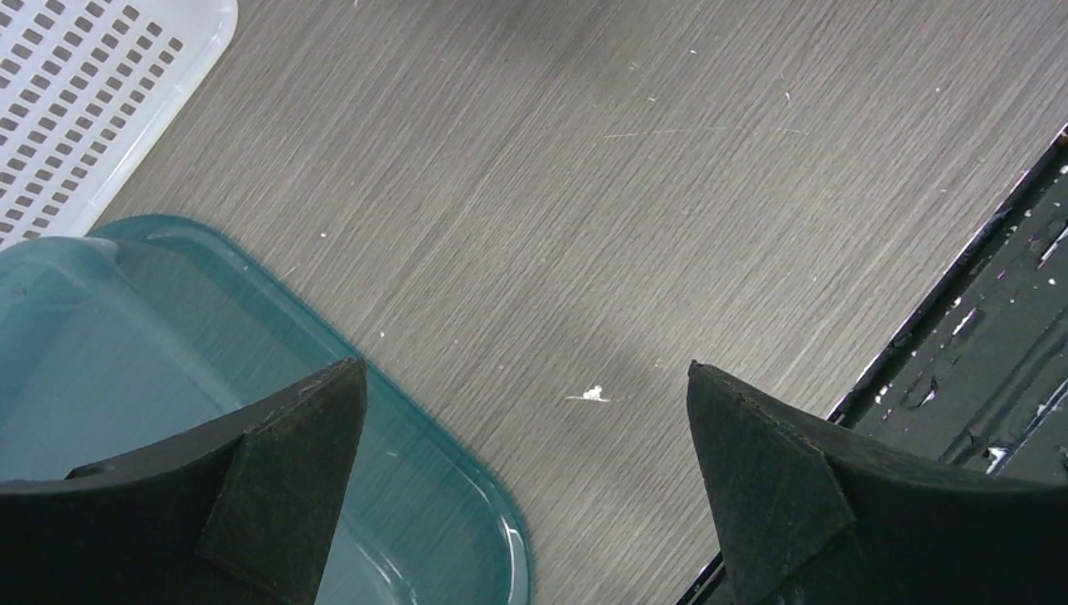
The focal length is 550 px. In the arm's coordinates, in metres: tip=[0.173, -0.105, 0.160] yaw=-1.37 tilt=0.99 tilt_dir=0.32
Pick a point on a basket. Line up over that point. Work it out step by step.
Basket: pixel (108, 59)
Where the gripper would land: (579, 368)
Offset right in the image ≈ -0.275 m
Offset up in the image ≈ 0.183 m
Image right, in the arm's axes = (cos(yaw), sin(yaw)) = (cos(-1.37), sin(-1.37)) = (0.199, -0.980)
Image up, in the arm's axes = (-sin(yaw), cos(yaw)) = (0.980, 0.199)
Move = offset right × image right + offset up × image up = -0.275 × (0.199, -0.980) + 0.183 × (0.980, 0.199) = (0.125, 0.306) m
Goal = tip + move = (0.173, -0.105) + (0.125, 0.306) = (0.298, 0.201) m
Distance to move = √(0.125² + 0.306²) = 0.331 m
Lined up already (within 0.02 m)? 0.331 ≥ 0.02, so no
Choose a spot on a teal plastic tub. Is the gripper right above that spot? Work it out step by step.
Teal plastic tub: pixel (158, 333)
Where the gripper would land: (579, 368)
Offset right in the image ≈ -0.198 m
Offset up in the image ≈ 0.017 m
Image right, in the arm's axes = (cos(yaw), sin(yaw)) = (cos(-1.37), sin(-1.37)) = (0.199, -0.980)
Image up, in the arm's axes = (-sin(yaw), cos(yaw)) = (0.980, 0.199)
Move = offset right × image right + offset up × image up = -0.198 × (0.199, -0.980) + 0.017 × (0.980, 0.199) = (-0.023, 0.197) m
Goal = tip + move = (0.173, -0.105) + (-0.023, 0.197) = (0.150, 0.092) m
Distance to move = √((-0.023)² + 0.197²) = 0.198 m
Lined up (within 0.02 m)? 0.198 ≥ 0.02, so no
